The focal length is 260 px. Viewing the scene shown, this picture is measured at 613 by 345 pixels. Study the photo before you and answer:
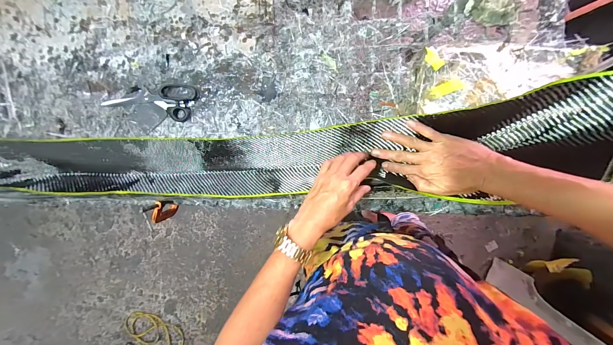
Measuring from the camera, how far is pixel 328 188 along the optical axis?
1.321 feet

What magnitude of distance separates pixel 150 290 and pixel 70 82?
1.378 meters

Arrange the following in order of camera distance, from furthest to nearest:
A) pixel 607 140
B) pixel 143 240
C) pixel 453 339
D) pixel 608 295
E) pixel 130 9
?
pixel 143 240, pixel 608 295, pixel 130 9, pixel 607 140, pixel 453 339

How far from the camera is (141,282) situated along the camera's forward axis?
1569 millimetres

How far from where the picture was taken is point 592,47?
401 millimetres

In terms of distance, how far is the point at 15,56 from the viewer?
24.78 inches

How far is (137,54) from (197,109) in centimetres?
19.6

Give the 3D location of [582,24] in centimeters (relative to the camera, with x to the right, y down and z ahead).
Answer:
(116.6, -62.6, 110.1)

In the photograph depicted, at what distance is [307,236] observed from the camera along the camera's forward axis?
1.264ft

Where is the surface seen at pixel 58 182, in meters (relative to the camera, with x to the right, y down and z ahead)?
(-0.560, 0.022, 0.589)

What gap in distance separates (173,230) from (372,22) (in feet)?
4.752

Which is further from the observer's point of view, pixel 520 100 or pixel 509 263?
pixel 509 263

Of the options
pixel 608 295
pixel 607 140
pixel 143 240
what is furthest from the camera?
pixel 143 240

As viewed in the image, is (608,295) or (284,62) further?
(608,295)

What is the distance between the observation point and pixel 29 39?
24.58 inches

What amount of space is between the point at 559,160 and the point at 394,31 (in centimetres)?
38.2

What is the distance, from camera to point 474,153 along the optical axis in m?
0.382

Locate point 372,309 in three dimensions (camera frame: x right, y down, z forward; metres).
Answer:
(0.075, 0.156, 0.296)

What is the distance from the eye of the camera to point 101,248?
1.594 meters

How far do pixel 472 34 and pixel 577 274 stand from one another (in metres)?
1.394

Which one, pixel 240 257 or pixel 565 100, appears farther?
pixel 240 257

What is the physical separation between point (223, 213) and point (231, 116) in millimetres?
969

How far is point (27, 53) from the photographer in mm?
626
